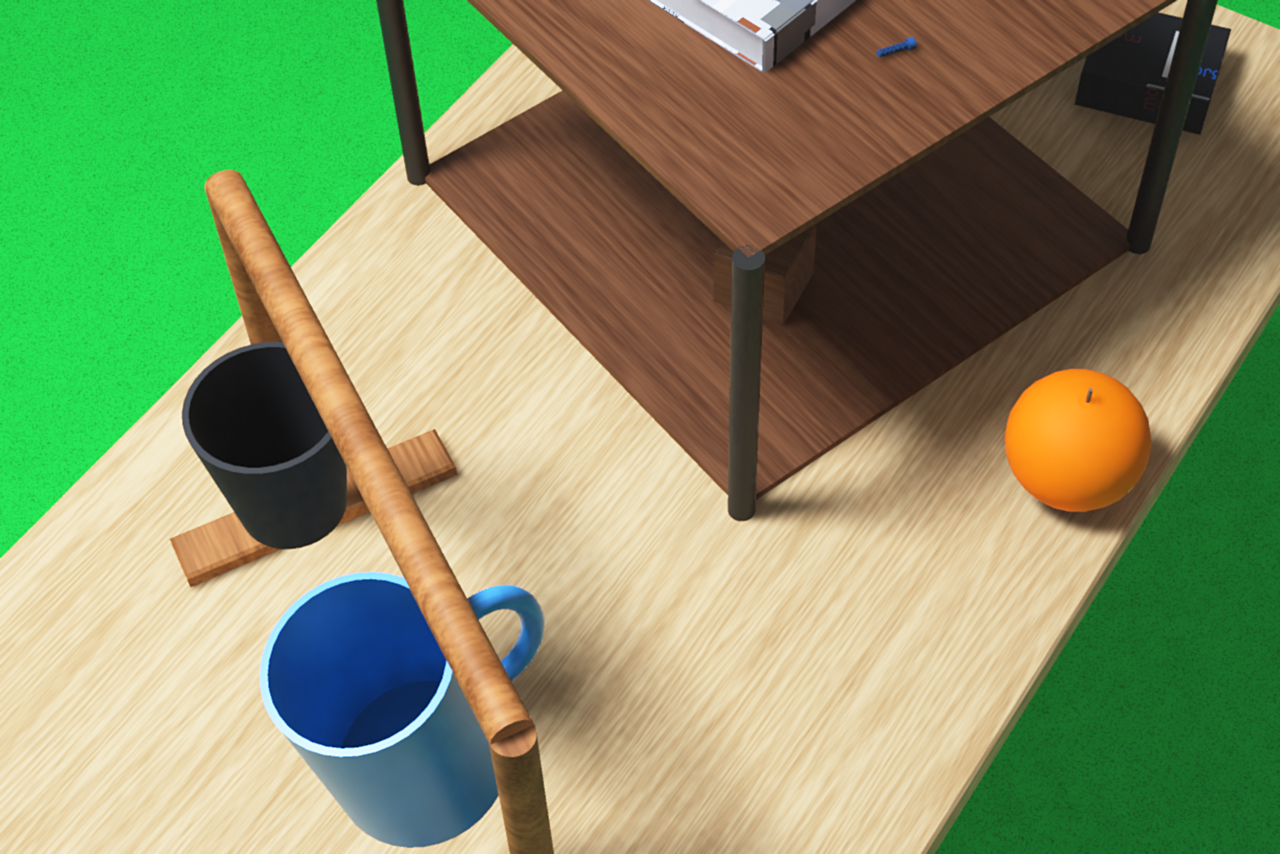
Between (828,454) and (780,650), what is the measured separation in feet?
0.43

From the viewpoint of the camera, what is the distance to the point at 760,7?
3.340ft

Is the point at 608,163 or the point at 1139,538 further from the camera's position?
the point at 1139,538

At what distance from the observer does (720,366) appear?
1.18 metres

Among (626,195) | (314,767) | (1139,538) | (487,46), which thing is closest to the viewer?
(314,767)

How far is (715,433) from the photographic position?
45.32 inches

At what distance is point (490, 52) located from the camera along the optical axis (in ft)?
7.37

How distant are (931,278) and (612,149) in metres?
0.22

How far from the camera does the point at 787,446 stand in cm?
114.5

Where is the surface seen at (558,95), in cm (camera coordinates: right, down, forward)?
(-5.3, -21.6, 131.2)

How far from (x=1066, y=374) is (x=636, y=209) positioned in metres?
0.30

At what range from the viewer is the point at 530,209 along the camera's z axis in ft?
4.12

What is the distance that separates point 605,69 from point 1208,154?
45.1 cm

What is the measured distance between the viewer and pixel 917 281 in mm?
1213

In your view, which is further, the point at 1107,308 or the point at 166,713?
the point at 1107,308

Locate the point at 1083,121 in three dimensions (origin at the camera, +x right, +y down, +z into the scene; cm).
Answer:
(28.5, -19.6, 129.5)

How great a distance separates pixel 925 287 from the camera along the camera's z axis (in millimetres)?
1210
